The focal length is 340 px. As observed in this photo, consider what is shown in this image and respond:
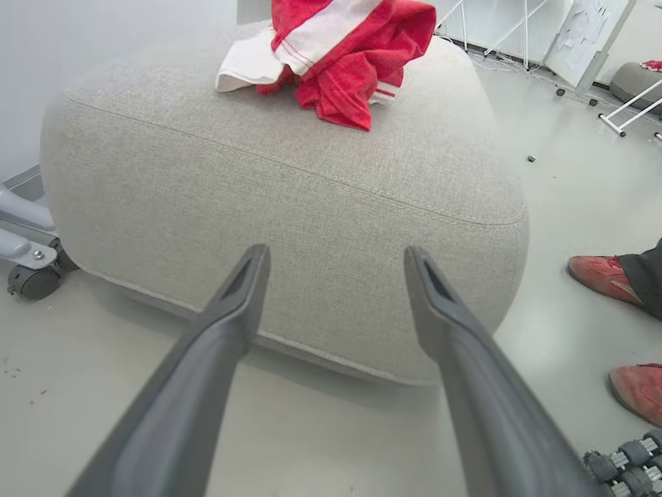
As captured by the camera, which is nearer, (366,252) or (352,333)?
(366,252)

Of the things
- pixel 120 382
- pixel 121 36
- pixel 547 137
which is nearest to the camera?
pixel 120 382

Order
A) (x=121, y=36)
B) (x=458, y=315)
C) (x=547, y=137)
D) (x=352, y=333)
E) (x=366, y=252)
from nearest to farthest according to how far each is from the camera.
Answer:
1. (x=458, y=315)
2. (x=366, y=252)
3. (x=352, y=333)
4. (x=121, y=36)
5. (x=547, y=137)

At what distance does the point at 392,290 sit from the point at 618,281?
2.413 feet

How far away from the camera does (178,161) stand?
31.0 centimetres

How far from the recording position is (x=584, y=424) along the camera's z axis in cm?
54.0

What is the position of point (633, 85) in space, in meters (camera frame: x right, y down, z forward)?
(2.520, -1.352, 2.688)

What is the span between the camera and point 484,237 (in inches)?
12.05

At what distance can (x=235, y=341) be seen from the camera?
8.0 centimetres

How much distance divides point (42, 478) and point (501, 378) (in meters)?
0.501

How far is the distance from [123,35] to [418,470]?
97.8cm

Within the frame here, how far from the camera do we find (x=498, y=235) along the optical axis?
30.9 centimetres

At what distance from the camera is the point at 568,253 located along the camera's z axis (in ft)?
2.964

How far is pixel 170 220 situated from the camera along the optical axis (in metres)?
0.331

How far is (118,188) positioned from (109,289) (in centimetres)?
28.2

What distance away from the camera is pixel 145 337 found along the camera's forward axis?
0.492 m

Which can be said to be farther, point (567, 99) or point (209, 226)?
point (567, 99)

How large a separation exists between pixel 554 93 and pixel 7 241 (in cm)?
321.2

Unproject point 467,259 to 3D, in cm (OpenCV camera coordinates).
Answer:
(12.4, 1.0, 30.7)

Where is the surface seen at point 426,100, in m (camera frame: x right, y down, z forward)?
(0.121, -0.188, 0.423)

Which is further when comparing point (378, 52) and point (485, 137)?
point (485, 137)

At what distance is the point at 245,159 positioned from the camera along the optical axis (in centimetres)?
30.6

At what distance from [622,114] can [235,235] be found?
3.281 meters
